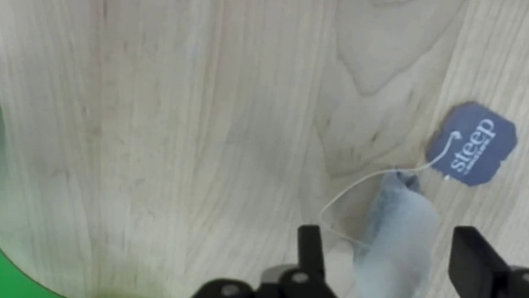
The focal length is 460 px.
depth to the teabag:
156mm
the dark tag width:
28mm
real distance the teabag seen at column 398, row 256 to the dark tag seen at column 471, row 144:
53mm
